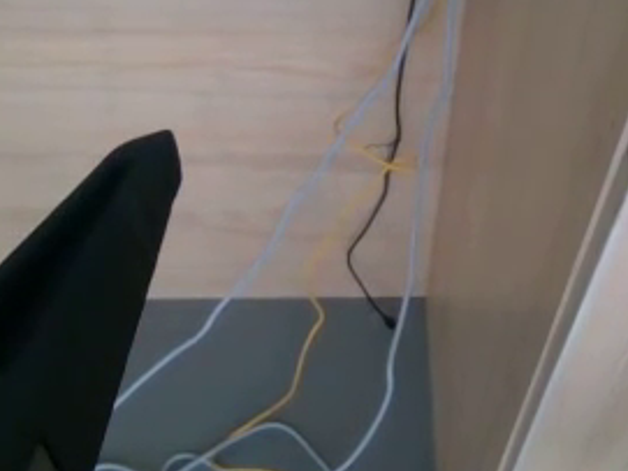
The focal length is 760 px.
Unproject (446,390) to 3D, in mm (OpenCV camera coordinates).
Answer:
(165, 190, 959)

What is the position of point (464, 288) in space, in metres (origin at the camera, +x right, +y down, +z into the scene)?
(0.162, 0.057, 0.824)

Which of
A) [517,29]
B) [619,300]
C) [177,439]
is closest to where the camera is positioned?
[619,300]

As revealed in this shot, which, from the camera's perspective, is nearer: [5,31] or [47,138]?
[5,31]

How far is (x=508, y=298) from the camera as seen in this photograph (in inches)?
23.73

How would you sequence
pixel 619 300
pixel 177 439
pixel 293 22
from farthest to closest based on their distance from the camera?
1. pixel 177 439
2. pixel 293 22
3. pixel 619 300

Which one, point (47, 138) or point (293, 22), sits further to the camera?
point (47, 138)

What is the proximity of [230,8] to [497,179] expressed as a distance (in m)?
0.378

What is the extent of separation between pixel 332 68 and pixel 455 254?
0.257 m

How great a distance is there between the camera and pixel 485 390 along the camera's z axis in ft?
2.292

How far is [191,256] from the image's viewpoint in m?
1.186

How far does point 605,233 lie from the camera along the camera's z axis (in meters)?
0.368

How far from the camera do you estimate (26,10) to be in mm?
875

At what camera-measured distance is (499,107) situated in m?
0.633

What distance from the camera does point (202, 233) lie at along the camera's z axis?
1146 millimetres

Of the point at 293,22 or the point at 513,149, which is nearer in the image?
the point at 513,149

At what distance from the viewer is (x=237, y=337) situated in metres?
1.208

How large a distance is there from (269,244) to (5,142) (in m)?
0.368

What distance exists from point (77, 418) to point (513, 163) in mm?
518

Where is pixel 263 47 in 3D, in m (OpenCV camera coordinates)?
(-0.055, -0.212, 0.891)

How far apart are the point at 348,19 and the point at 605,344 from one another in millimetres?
529

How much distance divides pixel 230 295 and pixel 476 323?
1.894 feet

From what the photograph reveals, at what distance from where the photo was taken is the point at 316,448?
110.4cm
